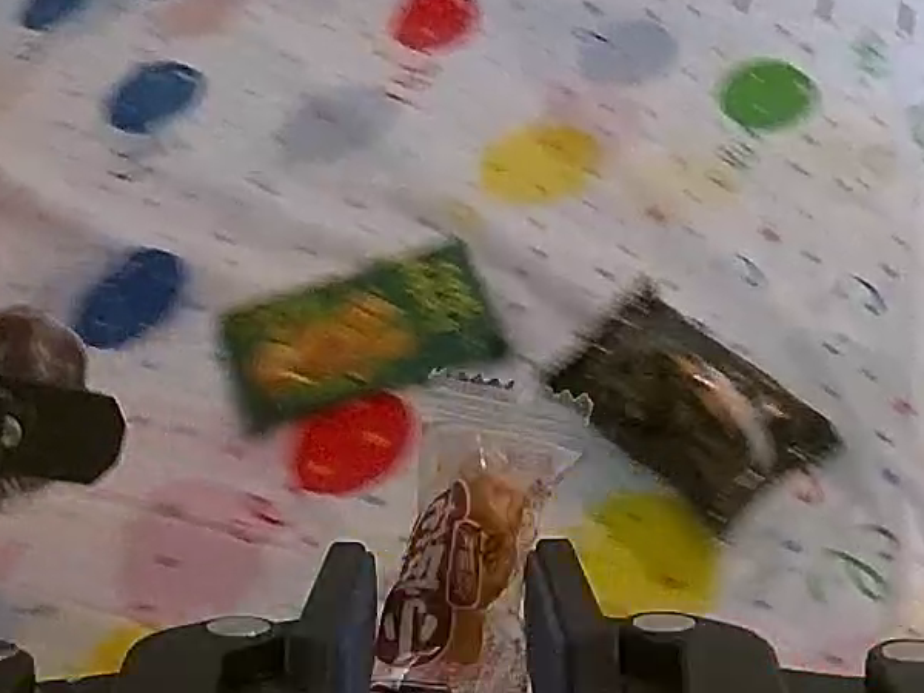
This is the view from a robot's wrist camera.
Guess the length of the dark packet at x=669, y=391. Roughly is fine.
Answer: Around 0.07 meters
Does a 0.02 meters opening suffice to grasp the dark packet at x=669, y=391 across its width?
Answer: No
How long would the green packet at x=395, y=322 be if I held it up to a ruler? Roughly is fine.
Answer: Around 0.08 meters
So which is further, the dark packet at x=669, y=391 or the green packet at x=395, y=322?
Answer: The green packet
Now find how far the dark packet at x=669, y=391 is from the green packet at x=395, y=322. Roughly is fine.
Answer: Around 0.09 meters
